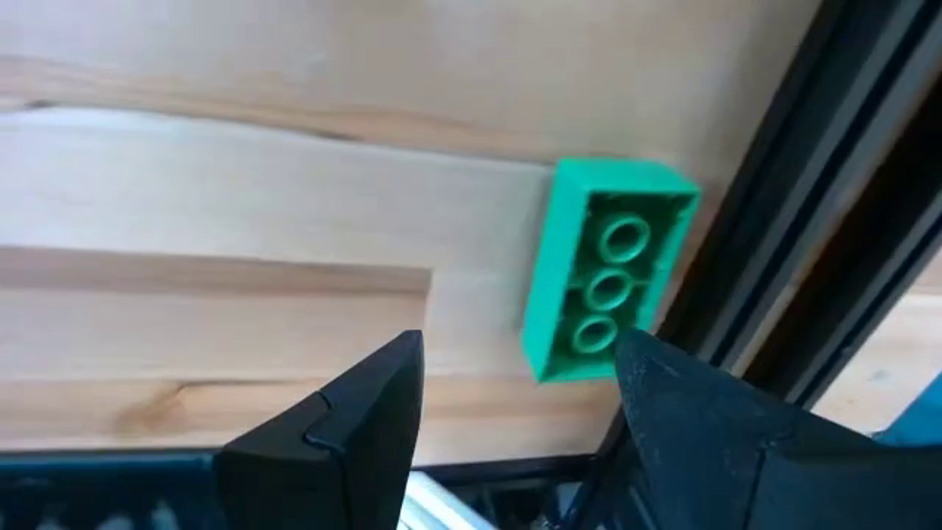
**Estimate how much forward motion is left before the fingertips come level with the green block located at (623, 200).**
0.019 meters

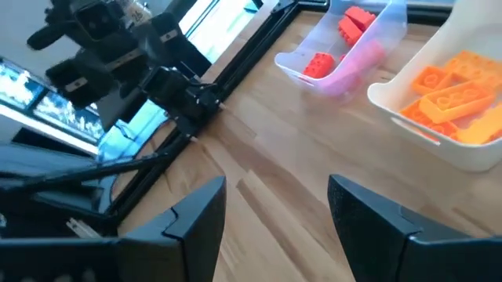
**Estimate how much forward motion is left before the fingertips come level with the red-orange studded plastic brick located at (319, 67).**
0.383 meters

